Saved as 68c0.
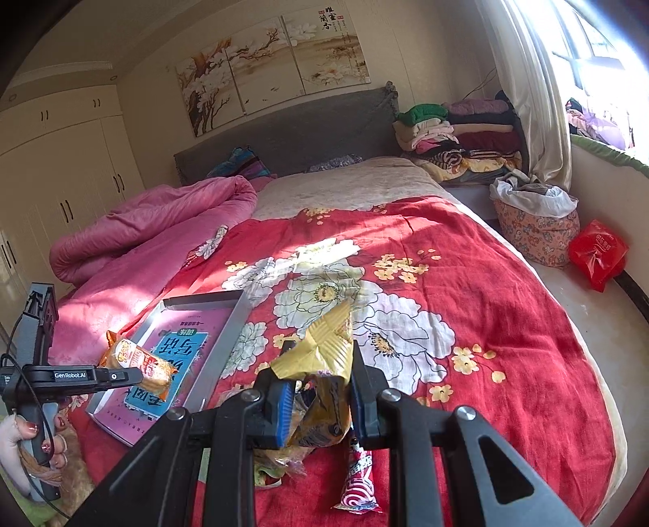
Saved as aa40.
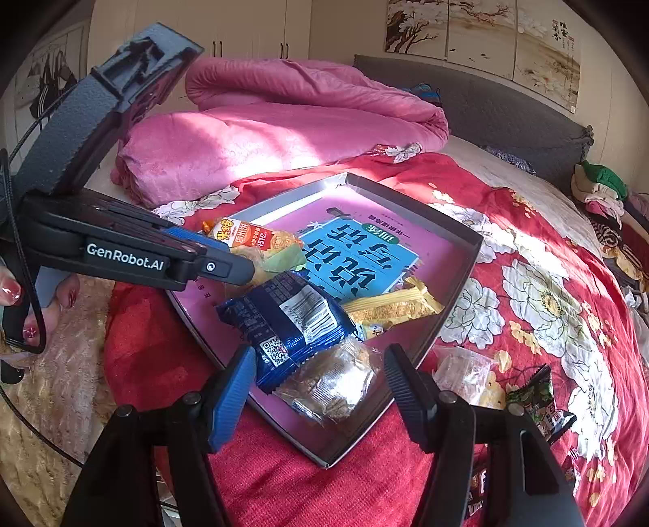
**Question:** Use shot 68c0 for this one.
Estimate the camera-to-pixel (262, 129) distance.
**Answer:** That's 1.80m.

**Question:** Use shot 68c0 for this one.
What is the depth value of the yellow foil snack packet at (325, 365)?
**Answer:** The camera is 0.09m from the yellow foil snack packet at (325, 365).

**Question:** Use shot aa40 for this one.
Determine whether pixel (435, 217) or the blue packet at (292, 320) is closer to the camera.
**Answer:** It looks like the blue packet at (292, 320) is nearer.

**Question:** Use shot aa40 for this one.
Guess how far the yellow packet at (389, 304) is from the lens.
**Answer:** About 0.17m from the camera.

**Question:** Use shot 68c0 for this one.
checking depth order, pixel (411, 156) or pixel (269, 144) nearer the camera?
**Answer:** The closer one is pixel (411, 156).

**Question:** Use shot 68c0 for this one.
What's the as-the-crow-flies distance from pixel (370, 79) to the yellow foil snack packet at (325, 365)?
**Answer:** ~2.39m

